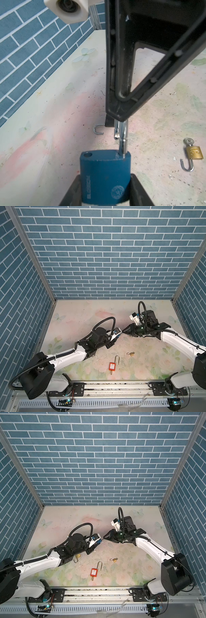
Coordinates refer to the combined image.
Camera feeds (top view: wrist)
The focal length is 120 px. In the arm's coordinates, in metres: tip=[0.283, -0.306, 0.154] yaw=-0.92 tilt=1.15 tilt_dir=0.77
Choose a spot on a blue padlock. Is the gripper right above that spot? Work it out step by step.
Blue padlock: at (105, 171)
Where the gripper would land: (103, 179)
Error right in the picture ≈ 0.008 m
Error up in the picture ≈ -0.001 m
Picture right, in the arm's axes = (cos(yaw), sin(yaw)) = (cos(-0.92), sin(-0.92)) = (0.606, -0.796)
Picture up, in the arm's axes = (-sin(yaw), cos(yaw)) = (0.796, 0.606)
Move = error right × picture right + error up × picture up = 0.008 × (0.606, -0.796) + (-0.001) × (0.796, 0.606) = (0.004, -0.007) m
New position = tip + move = (0.283, -0.306) + (0.004, -0.007) = (0.287, -0.313) m
Length of the move = √(0.004² + (-0.007)²) = 0.008 m
Lined up (within 0.02 m)? 0.008 < 0.02, so yes
